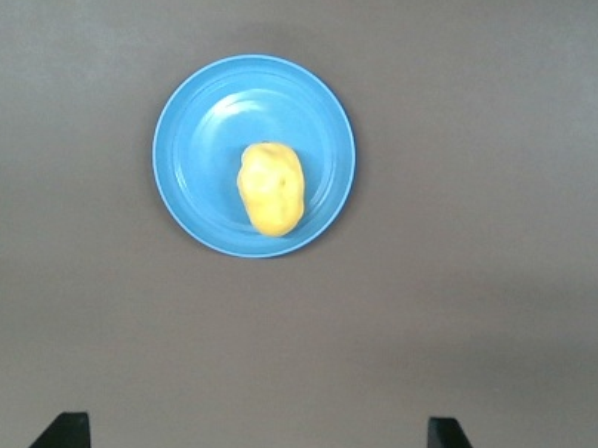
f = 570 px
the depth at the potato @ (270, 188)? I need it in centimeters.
53.6 cm
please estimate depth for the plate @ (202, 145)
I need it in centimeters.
58.2 cm
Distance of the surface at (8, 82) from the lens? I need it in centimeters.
58.3 cm
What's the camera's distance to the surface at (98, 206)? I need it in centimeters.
60.1 cm
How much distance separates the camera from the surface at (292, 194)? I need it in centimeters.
54.5 cm
